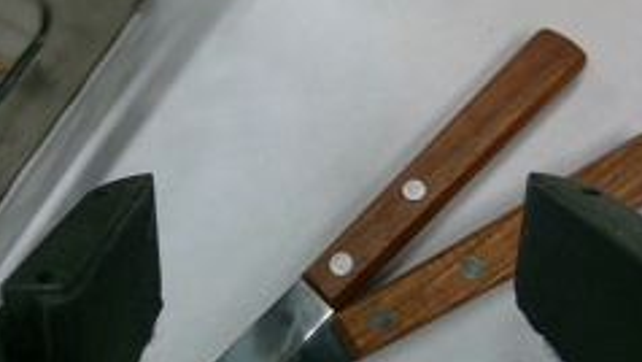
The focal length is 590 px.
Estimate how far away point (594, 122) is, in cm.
16.5
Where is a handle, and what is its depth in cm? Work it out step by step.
Pixel: (546, 63)
Edge pixels: (318, 292), (568, 42)
Size in the image = sqrt((568 - 318)^2 + (292 - 42)^2) = 354 px
Physical size ≈ 9.6 cm
Depth = focal length * physical size / size in the image = 590 * 9.6 / 354 = 16.0 cm
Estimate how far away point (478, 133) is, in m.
0.156
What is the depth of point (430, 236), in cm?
16.3
